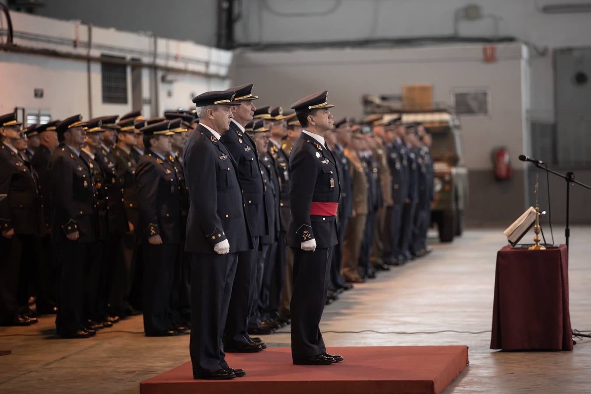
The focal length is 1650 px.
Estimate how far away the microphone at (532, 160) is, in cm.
1247.5
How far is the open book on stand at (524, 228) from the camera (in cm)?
1227.4
